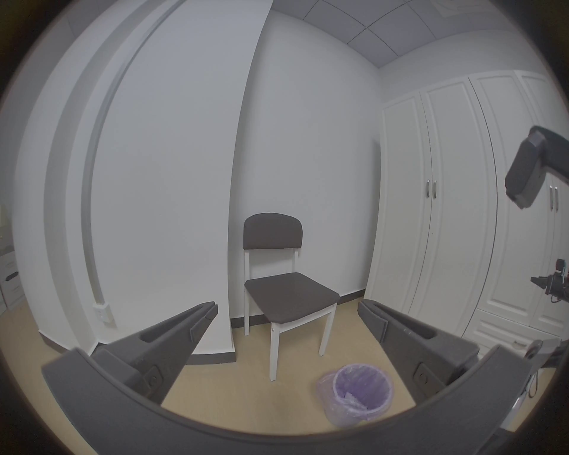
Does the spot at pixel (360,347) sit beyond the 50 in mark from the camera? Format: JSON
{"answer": false}
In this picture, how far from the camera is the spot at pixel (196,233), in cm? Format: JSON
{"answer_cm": 53.5}
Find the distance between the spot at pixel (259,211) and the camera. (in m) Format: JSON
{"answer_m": 0.894}
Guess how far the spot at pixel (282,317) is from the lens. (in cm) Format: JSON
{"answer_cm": 51.8}
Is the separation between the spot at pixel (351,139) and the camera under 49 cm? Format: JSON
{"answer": false}
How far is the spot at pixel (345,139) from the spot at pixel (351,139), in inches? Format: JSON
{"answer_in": 2.7}
